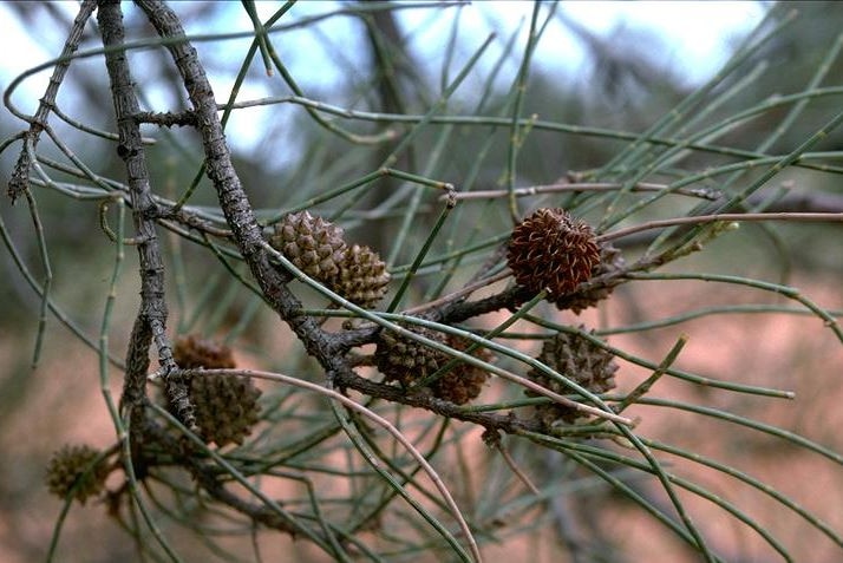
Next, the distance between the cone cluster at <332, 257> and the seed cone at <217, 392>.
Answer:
Roughly 59 mm in a straight line.
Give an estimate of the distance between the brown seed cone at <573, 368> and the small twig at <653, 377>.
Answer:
I'd say 40 mm.
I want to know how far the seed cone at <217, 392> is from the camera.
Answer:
I'd estimate 354 mm.
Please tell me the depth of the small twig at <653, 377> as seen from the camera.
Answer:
Looks like 288 mm.
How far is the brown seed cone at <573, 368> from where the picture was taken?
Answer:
326 mm, roughly.
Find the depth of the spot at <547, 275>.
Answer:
Somewhere near 318 mm.
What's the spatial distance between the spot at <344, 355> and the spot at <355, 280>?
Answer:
They're about 17 mm apart.
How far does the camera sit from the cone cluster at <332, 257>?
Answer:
Its depth is about 315 mm.
